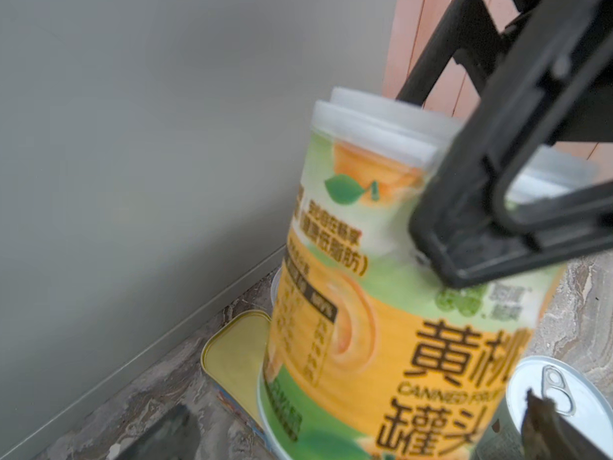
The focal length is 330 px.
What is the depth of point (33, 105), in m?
0.137
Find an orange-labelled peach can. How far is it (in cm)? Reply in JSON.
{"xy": [393, 354], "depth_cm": 7.0}
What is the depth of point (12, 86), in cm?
13.0
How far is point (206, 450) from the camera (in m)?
0.231
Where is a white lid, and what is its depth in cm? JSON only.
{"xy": [542, 375], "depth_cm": 23.8}
